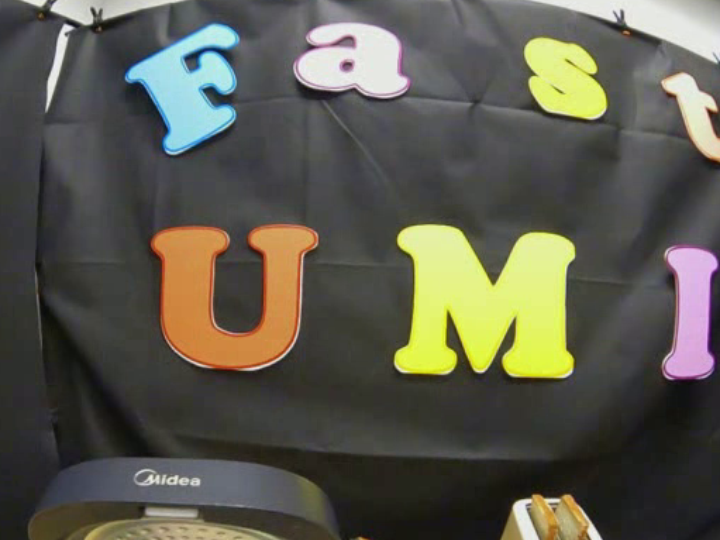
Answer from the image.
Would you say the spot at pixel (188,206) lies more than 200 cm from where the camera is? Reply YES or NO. NO
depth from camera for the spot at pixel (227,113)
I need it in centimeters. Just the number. 80.6
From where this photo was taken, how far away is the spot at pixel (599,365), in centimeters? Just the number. 72.9
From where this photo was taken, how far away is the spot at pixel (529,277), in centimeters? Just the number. 76.6
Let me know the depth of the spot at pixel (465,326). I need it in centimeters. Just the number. 75.9
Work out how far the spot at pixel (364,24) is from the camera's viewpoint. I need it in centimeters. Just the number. 81.2
